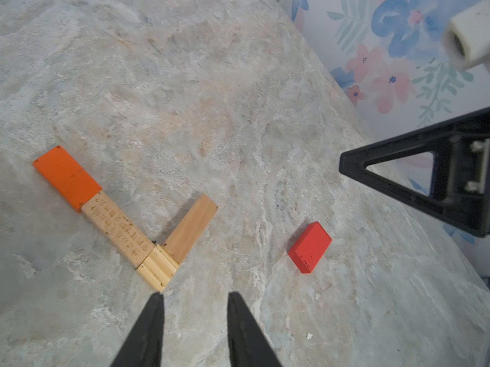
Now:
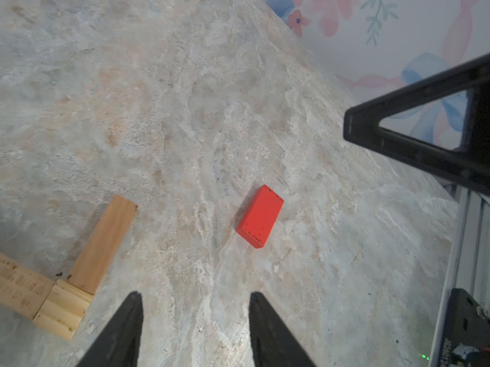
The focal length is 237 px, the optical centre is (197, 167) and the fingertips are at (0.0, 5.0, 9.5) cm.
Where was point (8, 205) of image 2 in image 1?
[127, 179]
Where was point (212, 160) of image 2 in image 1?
[275, 189]
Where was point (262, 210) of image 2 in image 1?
[312, 242]
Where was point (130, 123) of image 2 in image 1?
[217, 143]
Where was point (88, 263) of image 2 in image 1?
[178, 240]
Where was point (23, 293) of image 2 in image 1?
[134, 246]
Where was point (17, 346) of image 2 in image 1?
[118, 285]
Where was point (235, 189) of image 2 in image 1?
[290, 218]
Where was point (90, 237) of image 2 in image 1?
[181, 221]
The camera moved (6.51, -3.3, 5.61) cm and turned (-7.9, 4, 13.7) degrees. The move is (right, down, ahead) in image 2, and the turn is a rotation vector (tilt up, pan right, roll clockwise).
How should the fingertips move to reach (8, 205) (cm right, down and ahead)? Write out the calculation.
Match in image 1: (127, 179)
Lens distortion: small
Without the rotation = (127, 179) rotated by (7.9, -4, -13.7) degrees = (110, 165)
Parallax in x = 110 − 8 = 102 px
Pixels from centre = 110 − 197 = -87 px
Depth = (focal length × move right − pixels from centre × move ahead) / parallax = (237 × 6.51 − (-87) × 5.61) / 102 = (1542.87 − (-488.07)) / 102 = 2030.94 / 102 = 19.9 cm
Right of the camera ≈ -15.9 cm
Down from the camera ≈ 3.0 cm
From the fingertips = (right, down, depth) − fingertips = (-15.9, 3.0, 19.9) − (0.0, 5.0, 9.5) = (-15.9, -2.0, 10.4) cm
Is that point where the fingertips would close? no
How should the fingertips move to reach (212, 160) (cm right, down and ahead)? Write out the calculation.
Match in image 1: (275, 189)
Lens distortion: small
Without the rotation = (275, 189) rotated by (7.9, -4, -13.7) degrees = (256, 140)
Parallax in x = 256 − 212 = 44 px
Pixels from centre = 256 − 197 = 59 px
Depth = (focal length × move right − pixels from centre × move ahead) / parallax = (237 × 6.51 − 59 × 5.61) / 44 = (1542.87 − 330.99) / 44 = 1211.88 / 44 = 27.5 cm
Right of the camera = (x − centre x) × depth / focal length = (212 − 197) × 27.5 / 237 = 1.7 cm
Down from the camera = (y − centre y) × depth / focal length = (160 − 167) × 27.5 / 237 = -0.8 cm
From the fingertips = (right, down, depth) − fingertips = (1.7, -0.8, 27.5) − (0.0, 5.0, 9.5) = (1.7, -5.8, 18.0) cm
Is that point where the fingertips would close? no
